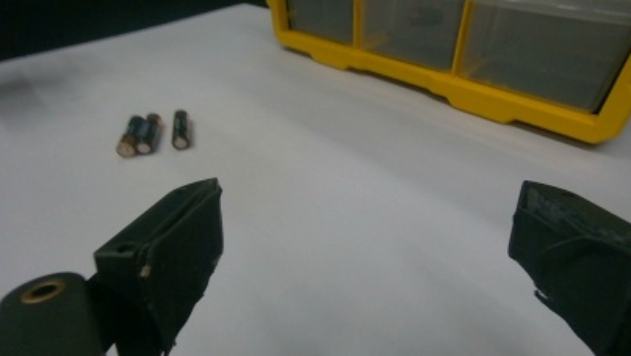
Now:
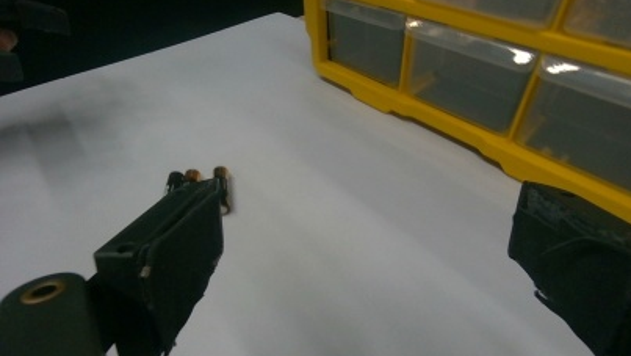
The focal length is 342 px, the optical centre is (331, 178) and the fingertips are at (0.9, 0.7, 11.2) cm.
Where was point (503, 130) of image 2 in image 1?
[447, 67]
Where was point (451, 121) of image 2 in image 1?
[402, 66]
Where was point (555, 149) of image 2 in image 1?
[495, 80]
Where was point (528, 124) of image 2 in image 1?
[469, 59]
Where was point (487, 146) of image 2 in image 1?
[434, 82]
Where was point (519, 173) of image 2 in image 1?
[464, 103]
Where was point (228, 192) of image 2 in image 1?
[188, 129]
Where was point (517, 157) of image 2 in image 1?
[460, 87]
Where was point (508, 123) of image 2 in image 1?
[451, 58]
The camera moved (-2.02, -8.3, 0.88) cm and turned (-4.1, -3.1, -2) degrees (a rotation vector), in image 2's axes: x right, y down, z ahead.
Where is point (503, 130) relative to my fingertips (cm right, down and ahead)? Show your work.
In image 1: (447, 67)
Lens distortion: small
Corrected for the turn = (447, 67) rotated by (4.1, 3.1, 2) degrees = (476, 41)
Shift in y = 41 - 130 = -89 px
Pixels from centre = 41 - 178 = -137 px
Depth = (focal length * move down - pixels from centre * move ahead) / shift = (342 * (-8.3) - (-137) * 0.88) / (-89) = (-2838.6 - (-120.56)) / (-89) = -2718.04 / (-89) = 30.5 cm
Right of the camera = (x - centre x) * depth / focal length = (503 - 331) * 30.5 / 342 = 15.3 cm
Down from the camera = (y - centre y) * depth / focal length = (130 - 178) * 30.5 / 342 = -4.3 cm
From the fingertips = (right, down, depth) - fingertips = (15.3, -4.3, 30.5) - (0.9, 0.7, 11.2) = (14.4, -5.0, 19.3) cm
Between the fingers? no
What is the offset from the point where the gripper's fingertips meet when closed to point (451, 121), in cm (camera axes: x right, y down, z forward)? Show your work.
In image 1: (402, 66)
Lens distortion: small
Corrected for the turn = (402, 66) rotated by (4.1, 3.1, 2) degrees = (428, 39)
Shift in y = 39 - 121 = -82 px
Pixels from centre = 39 - 178 = -139 px
Depth = (focal length * move down - pixels from centre * move ahead) / shift = (342 * (-8.3) - (-139) * 0.88) / (-82) = (-2838.6 - (-122.32)) / (-82) = -2716.28 / (-82) = 33.1 cm
Right of the camera: about 11.8 cm
Down from the camera: about -5.5 cm
From the fingertips = (right, down, depth) - fingertips = (11.8, -5.5, 33.1) - (0.9, 0.7, 11.2) = (10.9, -6.2, 21.9) cm
Between the fingers? no
